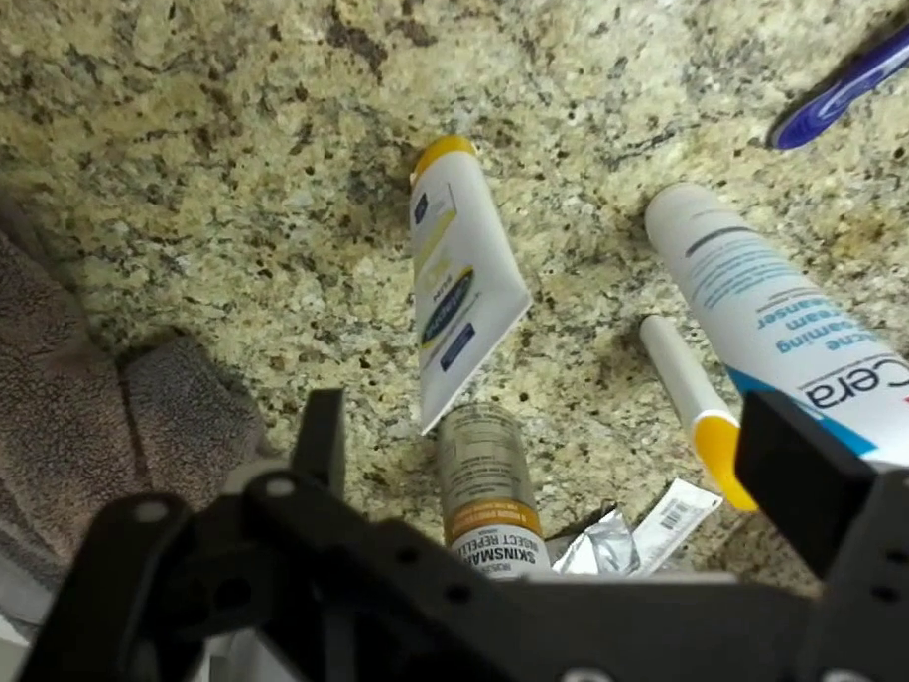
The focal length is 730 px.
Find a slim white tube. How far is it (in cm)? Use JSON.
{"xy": [689, 389], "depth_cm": 34.8}
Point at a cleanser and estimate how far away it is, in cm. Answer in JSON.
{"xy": [807, 327], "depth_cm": 25.5}
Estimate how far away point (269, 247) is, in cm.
37.1
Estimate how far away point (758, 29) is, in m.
0.322
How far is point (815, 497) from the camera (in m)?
0.132
